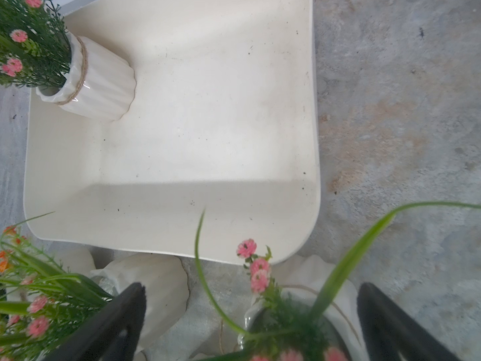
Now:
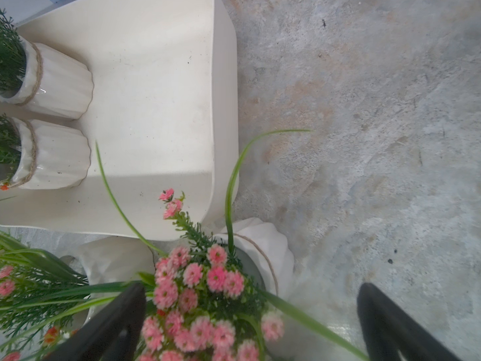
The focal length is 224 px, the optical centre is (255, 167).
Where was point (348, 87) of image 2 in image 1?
[449, 113]
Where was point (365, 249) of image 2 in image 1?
[459, 316]
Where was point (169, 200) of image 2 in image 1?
[252, 258]
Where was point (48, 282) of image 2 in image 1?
[81, 311]
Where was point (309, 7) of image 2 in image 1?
[402, 12]
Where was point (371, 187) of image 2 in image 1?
[473, 241]
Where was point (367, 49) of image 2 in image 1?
[480, 69]
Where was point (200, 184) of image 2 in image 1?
[250, 207]
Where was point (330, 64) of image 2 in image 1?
[426, 84]
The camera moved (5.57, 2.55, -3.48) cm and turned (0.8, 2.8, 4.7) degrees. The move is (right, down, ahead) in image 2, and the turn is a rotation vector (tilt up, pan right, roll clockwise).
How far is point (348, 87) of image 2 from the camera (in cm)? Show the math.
Same point in image 1: (449, 113)
Lens distortion: small
Corrected for the turn = (449, 113) rotated by (-0.8, -2.8, -4.7) degrees = (425, 104)
Disparity in x = 425 - 348 = 77 px
Pixels from centre = 425 - 255 = 170 px
Depth = (focal length * move right - pixels from centre * move ahead) / disparity = (224 * 5.57 - 170 * (-3.48)) / 77 = (1247.68 - (-591.6)) / 77 = 1839.28 / 77 = 23.9 cm
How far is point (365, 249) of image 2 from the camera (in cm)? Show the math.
Same point in image 1: (459, 316)
Lens distortion: small, but non-square pixels can throw off triangulation
Estimated depth: about 22.2 cm
